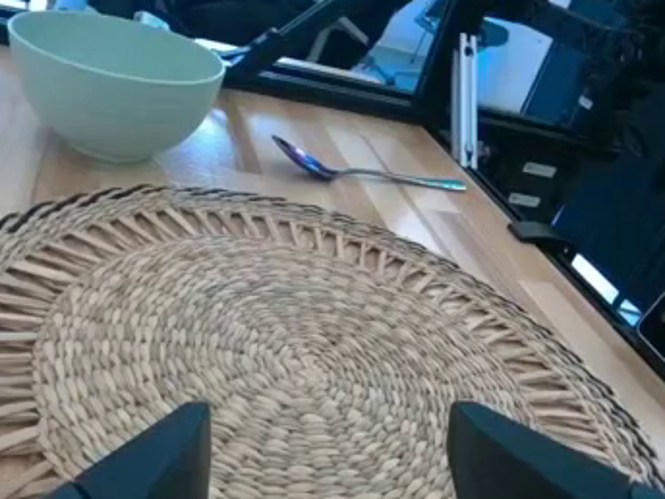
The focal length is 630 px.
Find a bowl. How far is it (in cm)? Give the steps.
Location: (107, 80)
Edge pixels: (13, 60), (204, 116)
Size in pixels = sqrt((204 - 13)**2 + (116 - 60)**2) = 199 px
Actual size ~ 13.4 cm
Distance from the camera = focal length * actual size / size in pixels = 630 * 13.4 / 199 = 42.4 cm
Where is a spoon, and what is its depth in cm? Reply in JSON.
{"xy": [296, 153], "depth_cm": 55.7}
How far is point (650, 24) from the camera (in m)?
0.741
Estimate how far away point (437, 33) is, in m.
0.732
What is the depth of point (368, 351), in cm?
34.9
